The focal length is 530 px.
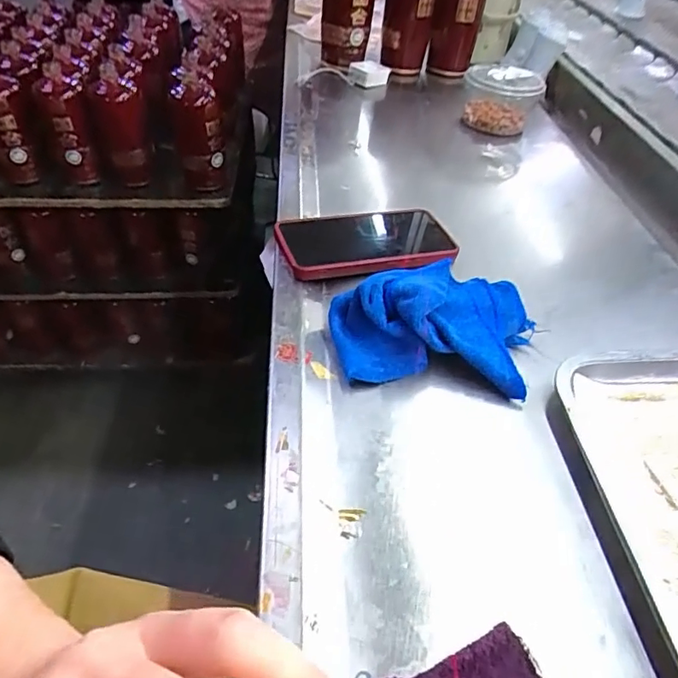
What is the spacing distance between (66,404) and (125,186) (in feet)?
1.799

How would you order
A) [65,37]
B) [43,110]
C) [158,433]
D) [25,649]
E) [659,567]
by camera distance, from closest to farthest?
[25,649] < [659,567] < [43,110] < [65,37] < [158,433]

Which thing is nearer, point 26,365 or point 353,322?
point 353,322

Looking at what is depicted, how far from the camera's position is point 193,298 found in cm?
111.8

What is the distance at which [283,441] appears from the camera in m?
0.348

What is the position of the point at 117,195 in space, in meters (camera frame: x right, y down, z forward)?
(-0.396, -0.257, 0.950)

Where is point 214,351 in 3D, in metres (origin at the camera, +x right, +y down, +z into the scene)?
(-0.278, 0.028, 1.187)

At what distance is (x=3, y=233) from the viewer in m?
1.007

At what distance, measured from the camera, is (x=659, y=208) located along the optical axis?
0.903 meters

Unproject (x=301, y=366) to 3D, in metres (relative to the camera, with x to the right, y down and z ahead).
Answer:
(-0.028, 0.021, 0.397)

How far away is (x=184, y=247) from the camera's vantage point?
40.89 inches

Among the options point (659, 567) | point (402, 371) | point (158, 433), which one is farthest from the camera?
point (158, 433)

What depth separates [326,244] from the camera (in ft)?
1.838

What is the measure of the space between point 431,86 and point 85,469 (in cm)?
105.7

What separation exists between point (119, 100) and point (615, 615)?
3.049 feet

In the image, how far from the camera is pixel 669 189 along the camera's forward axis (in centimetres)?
86.4

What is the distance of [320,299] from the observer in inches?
18.42

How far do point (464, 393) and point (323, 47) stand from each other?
78.7cm

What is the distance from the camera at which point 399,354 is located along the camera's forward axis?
40.1 cm

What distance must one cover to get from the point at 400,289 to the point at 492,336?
82 millimetres

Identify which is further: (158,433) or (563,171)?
(158,433)

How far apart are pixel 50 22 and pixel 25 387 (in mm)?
777

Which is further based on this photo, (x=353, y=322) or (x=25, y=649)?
(x=353, y=322)
